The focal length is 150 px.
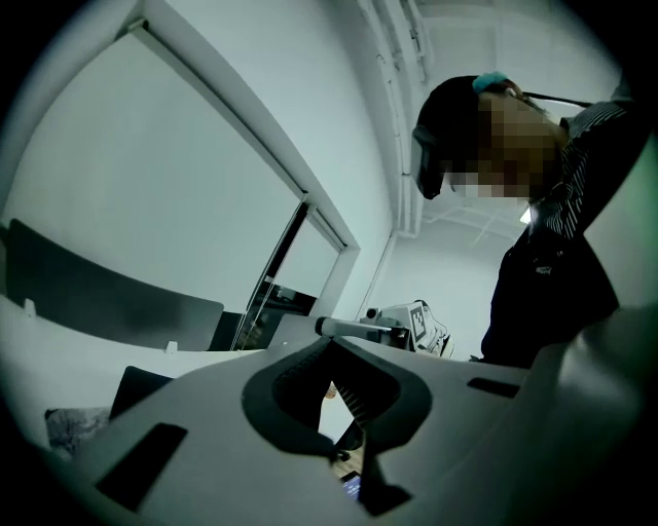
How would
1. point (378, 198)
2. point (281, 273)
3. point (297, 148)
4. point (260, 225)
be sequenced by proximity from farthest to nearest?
point (378, 198) > point (281, 273) > point (260, 225) > point (297, 148)

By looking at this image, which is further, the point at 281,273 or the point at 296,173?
the point at 281,273

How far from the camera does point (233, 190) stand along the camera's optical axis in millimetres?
628

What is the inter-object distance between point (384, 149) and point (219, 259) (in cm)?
183.9

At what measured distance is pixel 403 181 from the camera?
5.409 ft

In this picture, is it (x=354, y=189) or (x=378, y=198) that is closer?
(x=354, y=189)

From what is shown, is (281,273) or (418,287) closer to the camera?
(281,273)

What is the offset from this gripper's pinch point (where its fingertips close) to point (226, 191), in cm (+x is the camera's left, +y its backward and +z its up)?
(47.9, -49.2, 37.6)

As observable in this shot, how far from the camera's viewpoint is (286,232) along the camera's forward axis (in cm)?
97.8

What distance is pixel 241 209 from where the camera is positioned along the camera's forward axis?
68.9 centimetres

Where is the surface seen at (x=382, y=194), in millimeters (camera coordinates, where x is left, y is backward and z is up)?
(-664, -1786, 836)

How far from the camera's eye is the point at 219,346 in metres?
0.833

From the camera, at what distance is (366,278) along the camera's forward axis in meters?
2.072

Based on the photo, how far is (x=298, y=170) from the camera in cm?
80.3

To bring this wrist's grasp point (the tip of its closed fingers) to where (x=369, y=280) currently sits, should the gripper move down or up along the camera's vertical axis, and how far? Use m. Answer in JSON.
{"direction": "down", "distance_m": 0.228}

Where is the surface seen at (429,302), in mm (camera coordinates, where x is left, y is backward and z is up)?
(-1581, -2177, -648)

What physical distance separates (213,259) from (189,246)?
131 mm

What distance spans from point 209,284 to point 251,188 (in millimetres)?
524

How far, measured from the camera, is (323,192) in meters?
0.938

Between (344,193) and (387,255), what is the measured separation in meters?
1.649

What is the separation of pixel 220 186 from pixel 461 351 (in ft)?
10.681

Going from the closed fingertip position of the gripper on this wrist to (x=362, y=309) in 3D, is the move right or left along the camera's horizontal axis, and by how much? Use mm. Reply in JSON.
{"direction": "right", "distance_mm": 481}

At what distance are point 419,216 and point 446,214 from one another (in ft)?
2.580

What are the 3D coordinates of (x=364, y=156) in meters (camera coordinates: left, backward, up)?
(-0.306, -1.191, 0.921)

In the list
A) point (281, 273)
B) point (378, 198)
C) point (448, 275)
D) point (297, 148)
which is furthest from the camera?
point (448, 275)

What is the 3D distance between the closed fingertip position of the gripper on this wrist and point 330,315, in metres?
1.486

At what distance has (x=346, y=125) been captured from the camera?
2.927 feet
